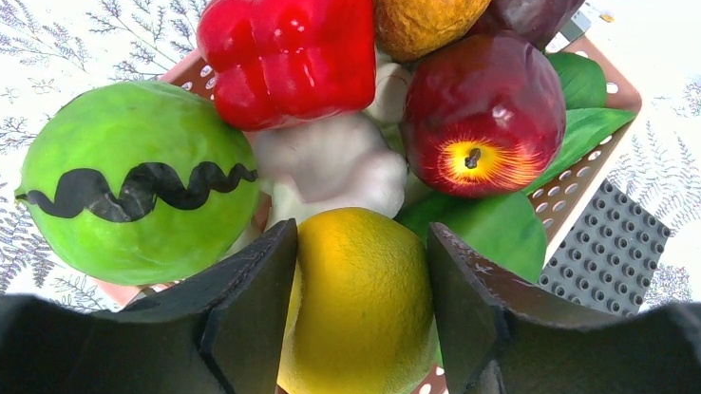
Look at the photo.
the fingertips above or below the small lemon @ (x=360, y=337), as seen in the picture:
above
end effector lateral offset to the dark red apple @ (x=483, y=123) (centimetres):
right by 5
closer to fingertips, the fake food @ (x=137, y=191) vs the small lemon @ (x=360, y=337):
small lemon
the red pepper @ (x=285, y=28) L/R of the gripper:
left
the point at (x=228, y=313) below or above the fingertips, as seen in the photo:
below
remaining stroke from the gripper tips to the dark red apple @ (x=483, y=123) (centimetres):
4
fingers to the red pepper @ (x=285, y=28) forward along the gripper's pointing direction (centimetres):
4
